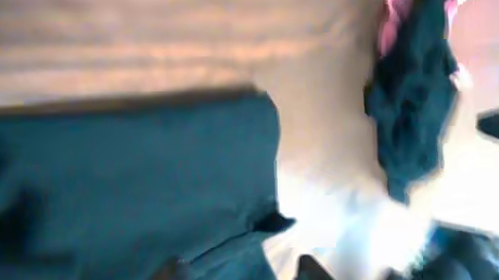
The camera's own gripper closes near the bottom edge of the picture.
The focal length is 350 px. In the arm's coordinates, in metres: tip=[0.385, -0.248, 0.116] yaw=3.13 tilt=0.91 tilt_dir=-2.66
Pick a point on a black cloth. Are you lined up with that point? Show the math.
Black cloth: at (45, 205)
Where the gripper would land if lowered vertically: (55, 204)
Gap right in the image ≈ -0.005 m
Gap up in the image ≈ 0.000 m
Image right, in the arm's axes = (cos(yaw), sin(yaw)) = (cos(3.13), sin(3.13)) = (-1.000, 0.012)
Image up, in the arm's axes = (-sin(yaw), cos(yaw)) = (-0.012, -1.000)
Move = gap right * image right + gap up * image up = -0.005 * (-1.000, 0.012) + 0.000 * (-0.012, -1.000) = (0.005, 0.000) m
Target = tip + move = (0.385, -0.248) + (0.005, 0.000) = (0.390, -0.248) m
Length of the move = sqrt(0.005^2 + 0.000^2) = 0.005 m
Lined up (within 0.02 m)? 0.005 < 0.02, so yes
